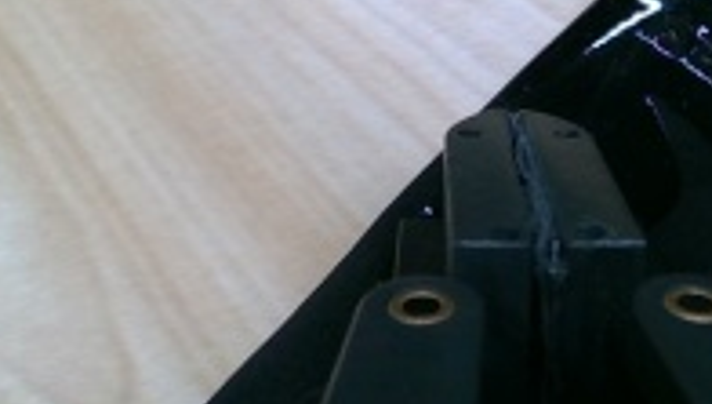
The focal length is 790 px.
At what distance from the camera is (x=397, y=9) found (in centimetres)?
12.8

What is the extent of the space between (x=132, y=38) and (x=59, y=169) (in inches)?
0.94

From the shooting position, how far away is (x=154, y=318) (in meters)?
0.116

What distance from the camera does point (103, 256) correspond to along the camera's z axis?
12.0cm

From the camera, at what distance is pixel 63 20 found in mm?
133

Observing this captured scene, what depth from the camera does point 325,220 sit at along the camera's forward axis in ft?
0.390

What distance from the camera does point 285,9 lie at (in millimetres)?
130

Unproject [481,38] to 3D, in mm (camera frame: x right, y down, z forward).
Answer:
(21, -27, 126)

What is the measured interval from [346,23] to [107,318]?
5.7 cm

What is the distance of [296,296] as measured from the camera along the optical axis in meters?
0.110

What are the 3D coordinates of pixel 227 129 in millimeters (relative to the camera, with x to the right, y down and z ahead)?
(-20, -11, 125)

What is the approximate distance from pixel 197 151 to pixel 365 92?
0.027 m

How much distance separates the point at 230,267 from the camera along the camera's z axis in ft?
0.387

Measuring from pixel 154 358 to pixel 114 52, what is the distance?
0.049 metres

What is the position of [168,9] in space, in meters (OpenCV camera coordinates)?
(-0.031, -0.032, 0.132)

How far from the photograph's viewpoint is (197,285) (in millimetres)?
117

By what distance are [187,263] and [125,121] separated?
2.5cm
